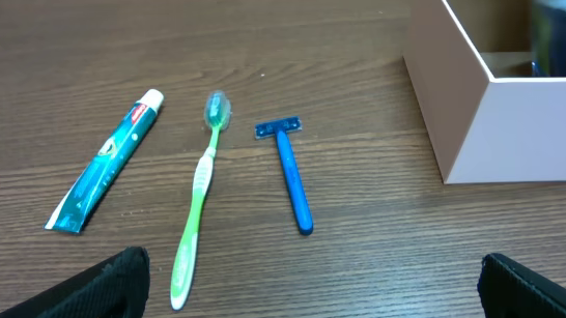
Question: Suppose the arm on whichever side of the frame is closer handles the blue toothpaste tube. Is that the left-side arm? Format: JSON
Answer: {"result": "yes"}

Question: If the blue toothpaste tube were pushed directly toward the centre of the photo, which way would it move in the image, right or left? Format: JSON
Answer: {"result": "right"}

